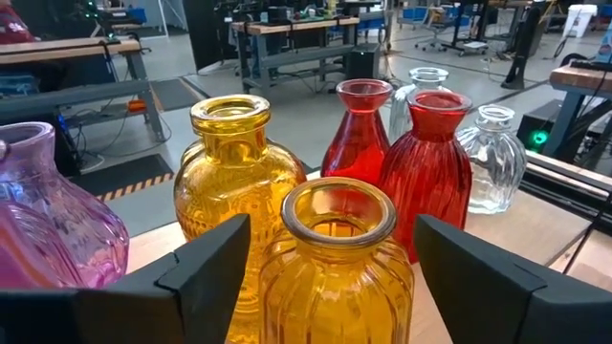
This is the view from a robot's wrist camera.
Q1. What is the yellow vase at pixel (336, 263)'s position relative to the fingertips, in the tool frame in mm? Leave out the unit. Positive means right and up and forward.
A1. (-2, 0, -20)

Q2. Tell me the distance from the viewpoint to the pink vase at pixel (53, 225). (in mm) Leave out the unit.
A2. 157

Q3. Should the end effector go left or right so it's aligned with the pink vase at pixel (53, 225)?
A3. left

